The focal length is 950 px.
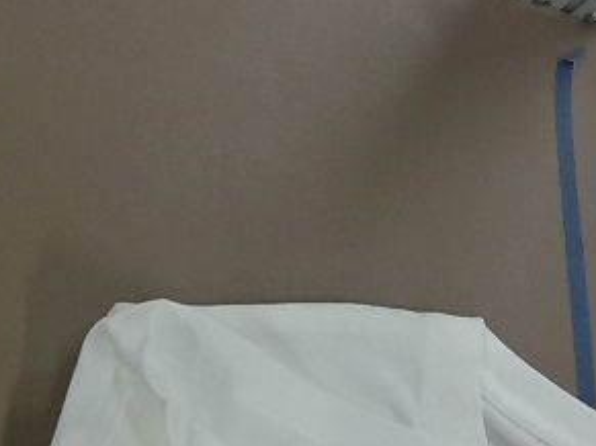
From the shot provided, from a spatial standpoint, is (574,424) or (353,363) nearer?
(353,363)

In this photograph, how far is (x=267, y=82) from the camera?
0.41 m

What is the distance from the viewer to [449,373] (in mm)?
395

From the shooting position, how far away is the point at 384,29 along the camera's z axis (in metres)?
0.46

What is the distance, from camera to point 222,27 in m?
0.41

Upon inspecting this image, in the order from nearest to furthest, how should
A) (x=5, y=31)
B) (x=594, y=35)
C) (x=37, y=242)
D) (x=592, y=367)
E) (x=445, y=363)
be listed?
1. (x=37, y=242)
2. (x=5, y=31)
3. (x=445, y=363)
4. (x=592, y=367)
5. (x=594, y=35)

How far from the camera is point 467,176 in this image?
442 mm

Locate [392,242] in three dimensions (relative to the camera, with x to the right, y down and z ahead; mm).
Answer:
(39, 8, 408)

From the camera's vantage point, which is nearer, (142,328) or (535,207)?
(142,328)

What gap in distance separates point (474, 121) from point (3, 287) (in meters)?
0.24

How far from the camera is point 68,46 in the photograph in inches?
14.70

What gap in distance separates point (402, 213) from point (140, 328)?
133mm

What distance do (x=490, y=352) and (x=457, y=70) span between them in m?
0.14

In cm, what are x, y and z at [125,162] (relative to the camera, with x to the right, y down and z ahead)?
(-6.7, -2.3, 36.5)

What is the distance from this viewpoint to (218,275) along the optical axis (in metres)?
0.36

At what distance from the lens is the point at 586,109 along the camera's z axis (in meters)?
0.49

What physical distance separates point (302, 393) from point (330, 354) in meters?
0.02

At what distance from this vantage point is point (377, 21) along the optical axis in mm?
454

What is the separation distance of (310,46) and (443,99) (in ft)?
0.23

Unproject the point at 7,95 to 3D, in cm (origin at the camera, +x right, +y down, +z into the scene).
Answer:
(-11.1, -4.9, 35.2)

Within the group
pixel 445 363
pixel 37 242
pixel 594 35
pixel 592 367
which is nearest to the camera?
pixel 37 242

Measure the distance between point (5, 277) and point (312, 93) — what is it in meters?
0.16

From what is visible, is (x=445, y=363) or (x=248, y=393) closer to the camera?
(x=248, y=393)
